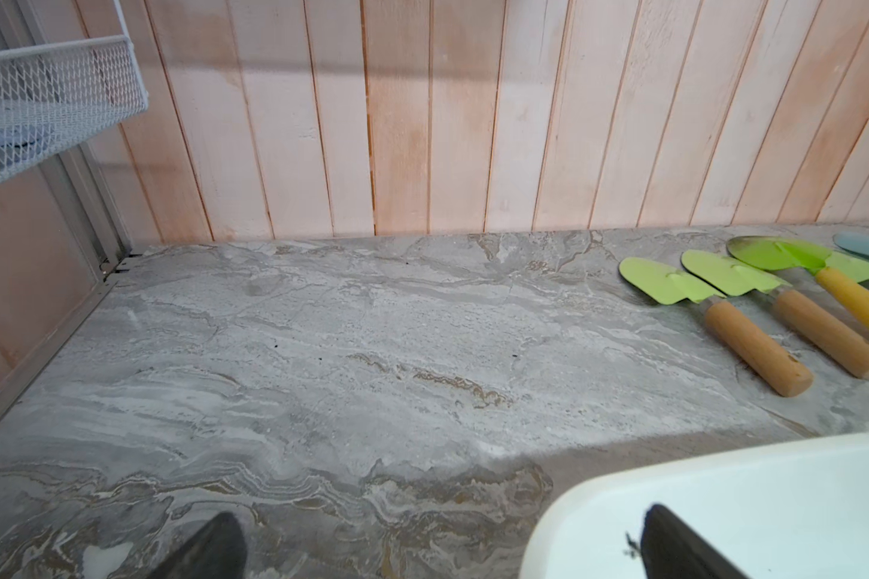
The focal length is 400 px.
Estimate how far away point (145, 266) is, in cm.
37.3
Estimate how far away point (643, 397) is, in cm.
27.2
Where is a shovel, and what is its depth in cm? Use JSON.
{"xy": [658, 279], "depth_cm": 36.7}
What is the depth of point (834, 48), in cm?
44.7
